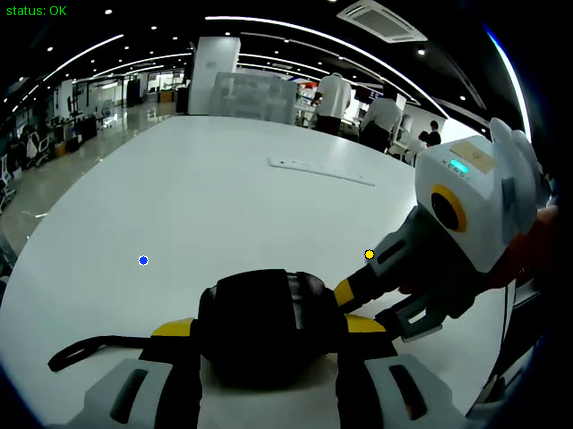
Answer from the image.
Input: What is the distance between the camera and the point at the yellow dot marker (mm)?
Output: Roughly 146 millimetres
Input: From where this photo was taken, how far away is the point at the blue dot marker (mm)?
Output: Roughly 158 millimetres
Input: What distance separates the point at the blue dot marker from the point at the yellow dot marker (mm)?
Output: Roughly 216 millimetres
